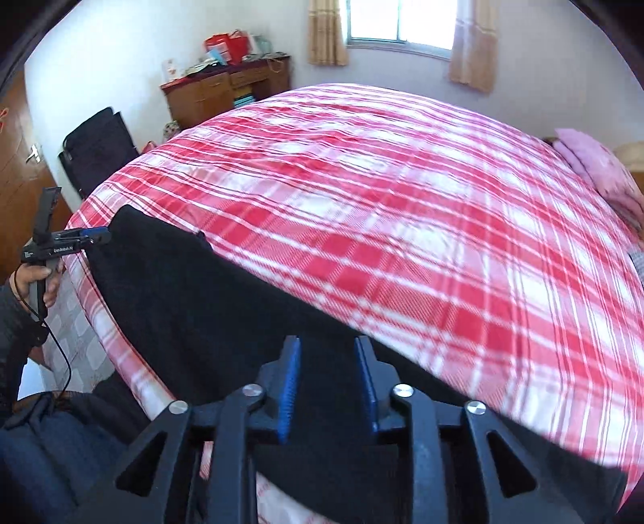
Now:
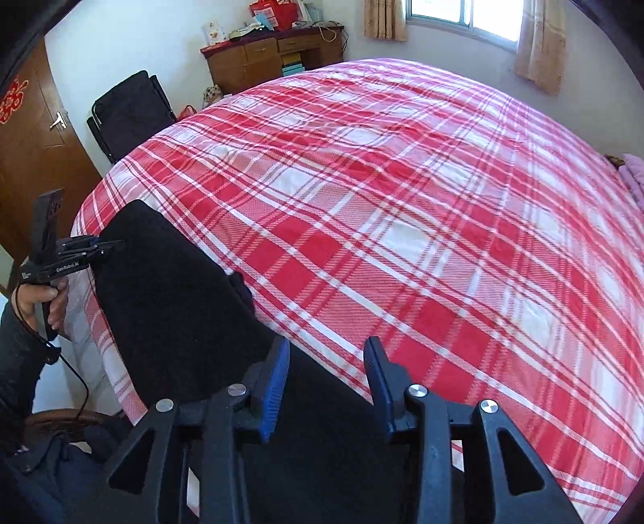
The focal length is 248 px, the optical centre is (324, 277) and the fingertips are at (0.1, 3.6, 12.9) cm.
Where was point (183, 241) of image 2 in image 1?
[165, 224]
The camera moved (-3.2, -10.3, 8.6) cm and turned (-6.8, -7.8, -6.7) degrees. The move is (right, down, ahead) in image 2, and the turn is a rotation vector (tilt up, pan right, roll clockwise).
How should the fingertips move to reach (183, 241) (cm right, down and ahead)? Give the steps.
Same point in image 1: (165, 224)
Lens distortion: too large to triangulate
Estimated depth ≈ 23.9 cm
Right of the camera ≈ -15.5 cm
Down from the camera ≈ -4.0 cm
Offset = (right, down, depth) − fingertips = (-15.5, -4.0, 23.9) − (0.1, 3.6, 12.9) = (-15.6, -7.6, 11.0) cm
Between the fingers? no
